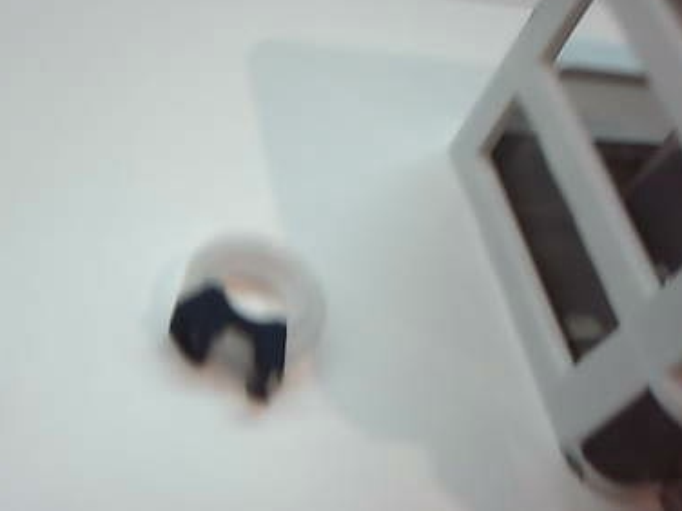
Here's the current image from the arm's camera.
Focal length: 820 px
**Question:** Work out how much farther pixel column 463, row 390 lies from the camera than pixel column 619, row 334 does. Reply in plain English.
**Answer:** My estimate is 0.039 m.

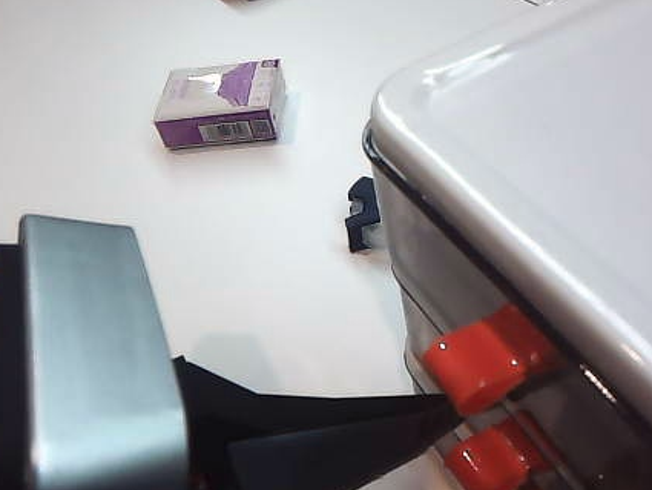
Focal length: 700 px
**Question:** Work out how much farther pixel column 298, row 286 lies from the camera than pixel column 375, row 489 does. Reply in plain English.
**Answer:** My estimate is 0.078 m.

